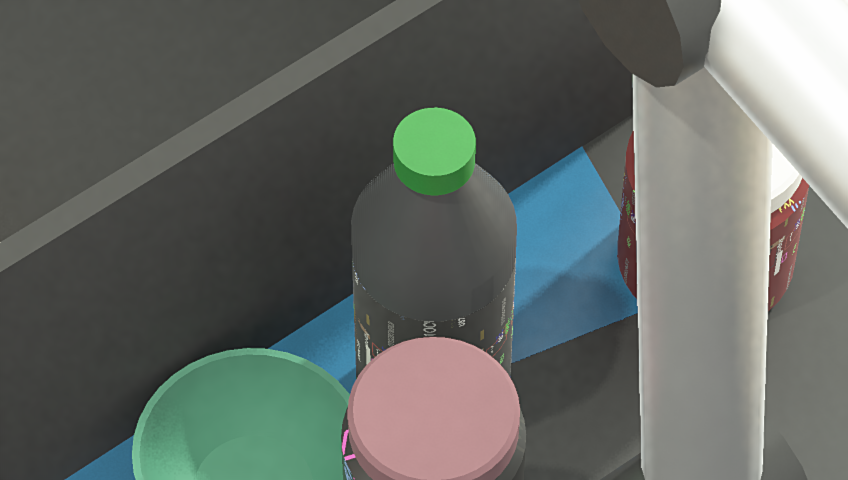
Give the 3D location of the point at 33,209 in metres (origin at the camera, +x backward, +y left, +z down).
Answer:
(-1.385, 0.167, -0.013)

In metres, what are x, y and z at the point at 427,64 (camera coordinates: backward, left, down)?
(-1.266, -0.001, -0.069)

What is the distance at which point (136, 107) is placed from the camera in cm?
141.4

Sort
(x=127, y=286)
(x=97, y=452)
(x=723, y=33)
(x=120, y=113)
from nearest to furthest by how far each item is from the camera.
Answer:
(x=723, y=33), (x=127, y=286), (x=97, y=452), (x=120, y=113)

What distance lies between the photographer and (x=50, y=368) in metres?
1.246

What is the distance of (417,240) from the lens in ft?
3.942

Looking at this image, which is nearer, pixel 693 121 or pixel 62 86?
pixel 693 121

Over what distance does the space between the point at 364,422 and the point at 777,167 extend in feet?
0.719

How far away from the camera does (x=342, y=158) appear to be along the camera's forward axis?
1.276m

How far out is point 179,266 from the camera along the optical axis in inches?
49.37

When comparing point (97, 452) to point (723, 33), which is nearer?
point (723, 33)

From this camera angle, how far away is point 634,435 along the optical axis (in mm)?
1330

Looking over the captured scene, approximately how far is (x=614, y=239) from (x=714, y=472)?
27.1cm

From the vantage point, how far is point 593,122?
4.581 ft

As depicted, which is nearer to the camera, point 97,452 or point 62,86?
point 97,452

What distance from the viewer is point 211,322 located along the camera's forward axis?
1.303 metres

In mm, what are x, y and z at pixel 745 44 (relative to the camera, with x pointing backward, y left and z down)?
(-913, -91, -55)

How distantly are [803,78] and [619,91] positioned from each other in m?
0.488

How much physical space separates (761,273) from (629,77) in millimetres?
349

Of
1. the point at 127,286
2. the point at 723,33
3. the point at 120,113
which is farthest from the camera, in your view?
the point at 120,113

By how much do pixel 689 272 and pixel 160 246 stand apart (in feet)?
0.897

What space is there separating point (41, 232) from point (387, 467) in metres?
0.153

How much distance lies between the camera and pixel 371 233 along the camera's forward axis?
121.5 cm
